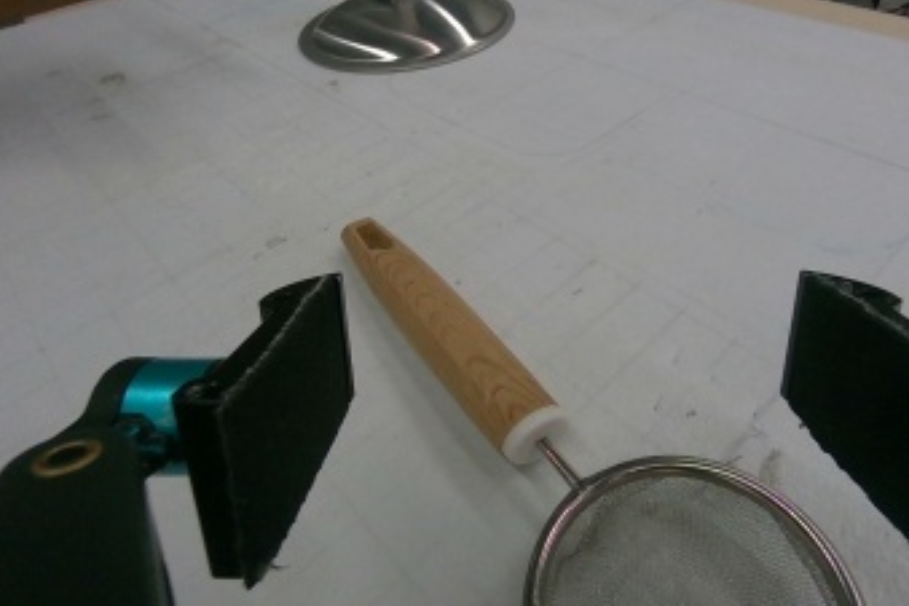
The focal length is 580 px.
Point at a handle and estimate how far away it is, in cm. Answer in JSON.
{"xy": [513, 411], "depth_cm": 15.2}
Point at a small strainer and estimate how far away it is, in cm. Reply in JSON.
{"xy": [671, 532], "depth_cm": 14.4}
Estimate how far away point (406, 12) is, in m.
0.391
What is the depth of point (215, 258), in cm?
23.8
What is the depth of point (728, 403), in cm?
17.0
